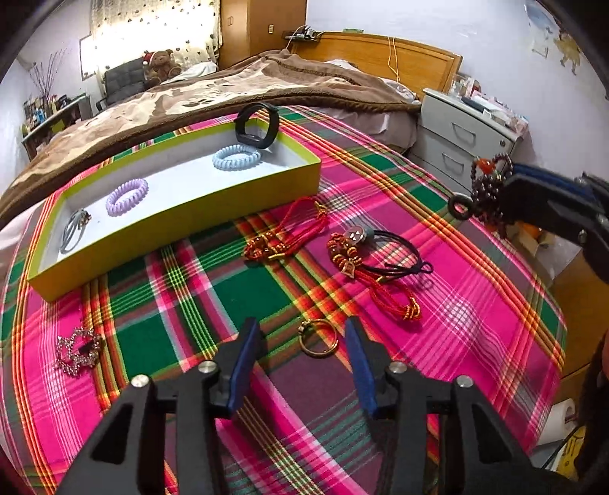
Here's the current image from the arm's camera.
<question>Would the spot at (309, 332) be more than 10 inches from the camera in this shot? Yes or no?</question>
<answer>No.</answer>
<question>How far is the spot at (163, 375) from where the picture was taken (inches)? Roughly is fine. Answer in a sentence.</question>
<answer>From the lens, the spot at (163, 375) is about 4 inches away.</answer>
<question>So how far away from us is the spot at (487, 231) in this picture (inches)? Roughly is fine. Answer in a sentence.</question>
<answer>The camera sees the spot at (487, 231) at a depth of 8 inches.</answer>
